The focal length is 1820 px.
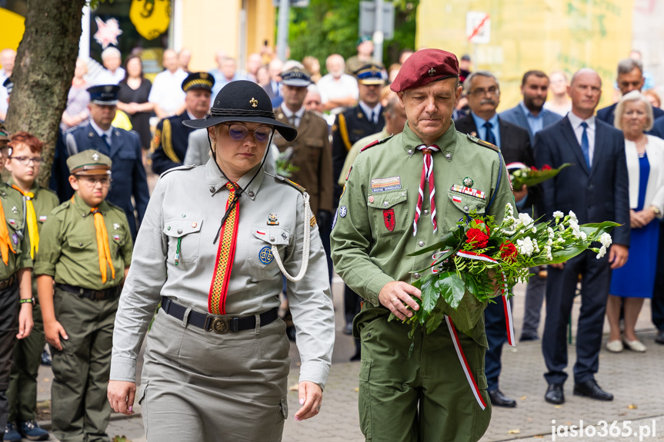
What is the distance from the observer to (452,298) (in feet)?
24.8

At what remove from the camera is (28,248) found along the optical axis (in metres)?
11.8

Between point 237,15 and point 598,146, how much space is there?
31022 millimetres

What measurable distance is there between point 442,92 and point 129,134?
840cm

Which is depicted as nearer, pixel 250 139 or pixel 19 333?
pixel 250 139

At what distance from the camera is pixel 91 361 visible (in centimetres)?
1223

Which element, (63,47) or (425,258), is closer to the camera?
(425,258)

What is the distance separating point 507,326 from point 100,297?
438 centimetres

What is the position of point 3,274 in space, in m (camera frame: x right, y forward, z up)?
(-2.04, 11.31, -0.33)

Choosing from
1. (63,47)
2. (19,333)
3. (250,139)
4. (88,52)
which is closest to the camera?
(250,139)

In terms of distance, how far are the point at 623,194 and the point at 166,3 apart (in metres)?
29.7

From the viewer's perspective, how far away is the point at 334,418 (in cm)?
1353

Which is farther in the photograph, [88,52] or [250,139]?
[88,52]

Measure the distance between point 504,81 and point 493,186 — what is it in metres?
29.2

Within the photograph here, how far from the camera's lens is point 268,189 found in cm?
798

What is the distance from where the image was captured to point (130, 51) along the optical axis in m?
41.9

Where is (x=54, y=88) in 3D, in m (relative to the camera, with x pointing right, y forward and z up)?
(-2.17, 14.25, 1.04)

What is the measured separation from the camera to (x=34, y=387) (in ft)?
41.1

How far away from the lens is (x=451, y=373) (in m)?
8.32

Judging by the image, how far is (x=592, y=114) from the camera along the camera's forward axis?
14638mm

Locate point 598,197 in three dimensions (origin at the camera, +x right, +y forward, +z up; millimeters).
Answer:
(2112, 14412, 183)

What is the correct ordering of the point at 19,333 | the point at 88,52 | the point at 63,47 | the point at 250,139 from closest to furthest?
the point at 250,139 < the point at 19,333 < the point at 63,47 < the point at 88,52

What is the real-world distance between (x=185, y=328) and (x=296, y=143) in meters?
10.7
